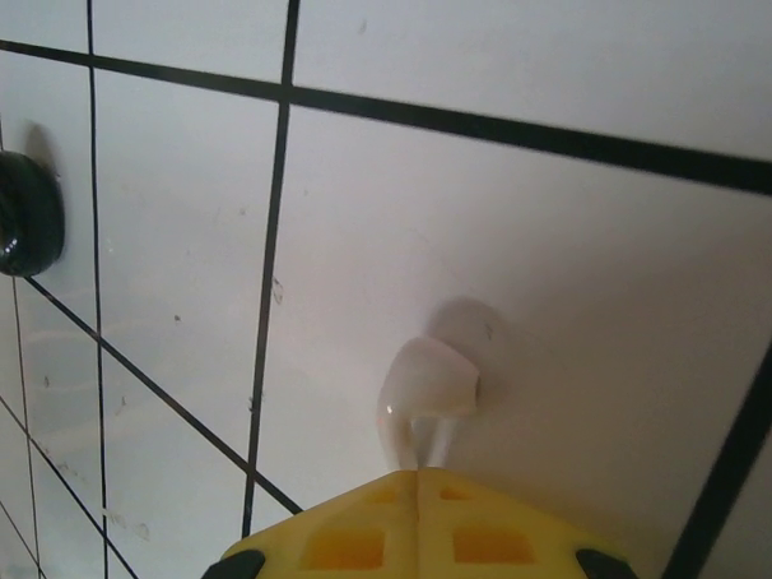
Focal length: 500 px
Prompt: Is the dark blob seen at (26, 214) found on the right side of the jaws from the camera's view? Reply YES or NO.
Response: NO

Prompt: Which direction, up or down in its own view, must the hand go to point right at the dark blob seen at (26, 214)?
Response: up

Prompt: What's the forward offset of the dark blob seen at (26, 214) from the fingertips along the tool axis?
Response: 114 mm

